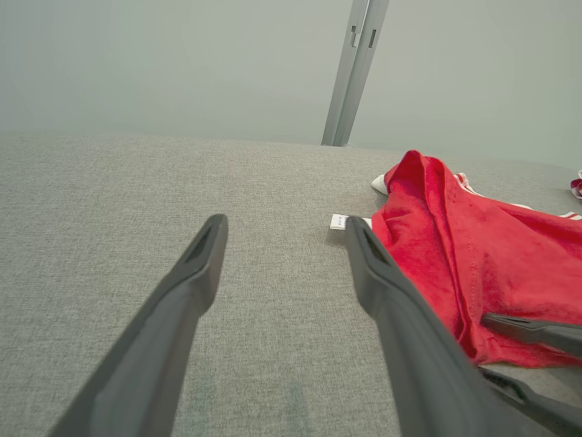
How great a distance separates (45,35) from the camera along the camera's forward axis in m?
0.501

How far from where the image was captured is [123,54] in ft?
1.795

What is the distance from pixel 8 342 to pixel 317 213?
0.232 m

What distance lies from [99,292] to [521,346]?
0.273 meters

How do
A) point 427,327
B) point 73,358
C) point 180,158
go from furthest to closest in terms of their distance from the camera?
point 180,158 → point 73,358 → point 427,327

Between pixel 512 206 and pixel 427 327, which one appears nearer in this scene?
pixel 427 327

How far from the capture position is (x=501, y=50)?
671 millimetres

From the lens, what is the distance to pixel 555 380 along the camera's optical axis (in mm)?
189

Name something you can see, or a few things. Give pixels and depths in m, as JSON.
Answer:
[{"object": "garment", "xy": [492, 261], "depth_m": 0.210}]

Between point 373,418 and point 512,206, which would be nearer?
point 373,418

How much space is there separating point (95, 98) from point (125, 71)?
9.3 centimetres

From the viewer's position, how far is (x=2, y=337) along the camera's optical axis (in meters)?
0.148

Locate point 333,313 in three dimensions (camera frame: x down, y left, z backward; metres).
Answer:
(0.062, -0.028, -0.197)

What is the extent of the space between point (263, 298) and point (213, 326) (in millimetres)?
36

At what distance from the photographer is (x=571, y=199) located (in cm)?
40.5

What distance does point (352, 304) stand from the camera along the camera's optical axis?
0.204 m

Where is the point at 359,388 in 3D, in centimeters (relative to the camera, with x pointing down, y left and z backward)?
(9.3, -3.7, -16.6)

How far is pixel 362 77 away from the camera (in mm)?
667
